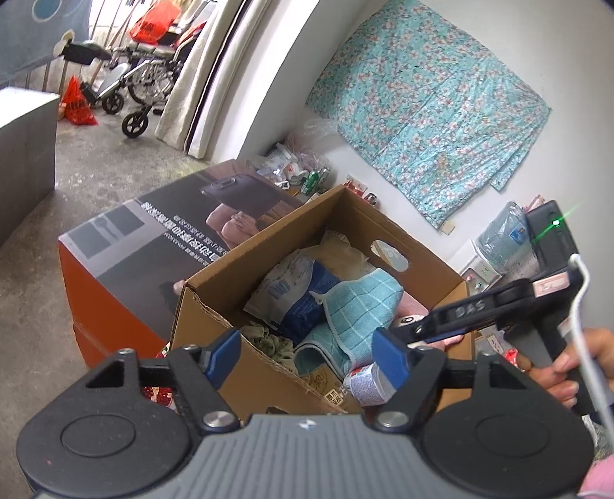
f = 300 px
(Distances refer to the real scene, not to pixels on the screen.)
The distance from the spot at column 213, row 245 to the spot at column 269, row 62 is 1221 millimetres.
Between the spot at column 271, row 298 and the spot at column 269, row 62, the one that lies farther from the camera is the spot at column 269, row 62.
Straight-line distance, the spot at column 318, row 372 to the spot at column 148, row 302: 238 millimetres.
The spot at column 538, row 133 and the spot at column 97, row 75 are 2852 millimetres apart.
The range from the camera to the spot at column 213, row 245 is 495 millimetres.
From the viewpoint of this photo, the spot at column 148, row 302 is 349 millimetres away.
The z-distance from the camera to the spot at column 318, row 372 is 303 millimetres.
